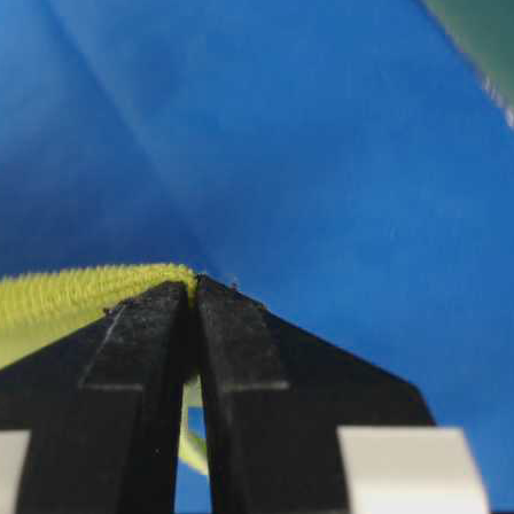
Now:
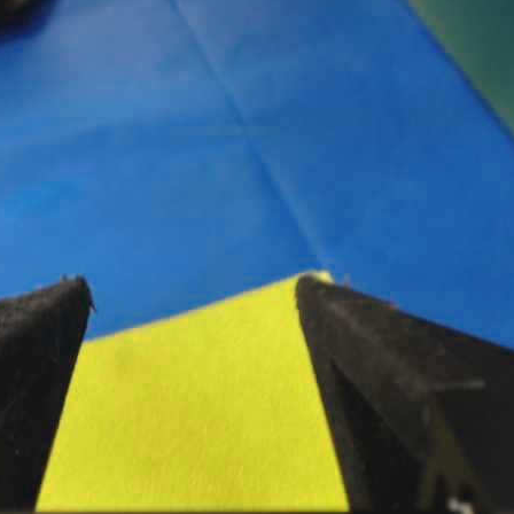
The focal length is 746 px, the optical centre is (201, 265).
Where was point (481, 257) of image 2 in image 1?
[308, 109]
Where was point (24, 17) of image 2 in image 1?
out of view
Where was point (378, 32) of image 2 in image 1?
out of view
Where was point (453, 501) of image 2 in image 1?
on the gripper
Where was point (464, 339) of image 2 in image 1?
on the gripper
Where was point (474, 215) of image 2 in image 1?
[294, 52]
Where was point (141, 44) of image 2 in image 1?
out of view
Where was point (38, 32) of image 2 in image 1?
out of view
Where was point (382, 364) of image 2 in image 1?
on the gripper
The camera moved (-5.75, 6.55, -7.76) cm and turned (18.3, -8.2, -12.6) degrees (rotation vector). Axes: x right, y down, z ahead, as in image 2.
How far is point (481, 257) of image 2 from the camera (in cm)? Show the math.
Match in image 1: (308, 109)
Lens distortion: small
Without the rotation = (308, 109) rotated by (-18.3, 8.2, 12.6) degrees = (424, 387)
Shift in y = 387 - 257 = 130 px
Pixels from centre = 387 - 265 = 122 px
Depth = (focal length * move down - pixels from centre * move ahead) / shift = (746 * 6.55 - 122 * (-7.76)) / 130 = (4886.3 - (-946.72)) / 130 = 5833.02 / 130 = 44.9 cm
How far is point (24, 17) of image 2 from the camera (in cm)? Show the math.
Match in image 1: out of view, so can't triangulate
Depth ~ 66.5 cm
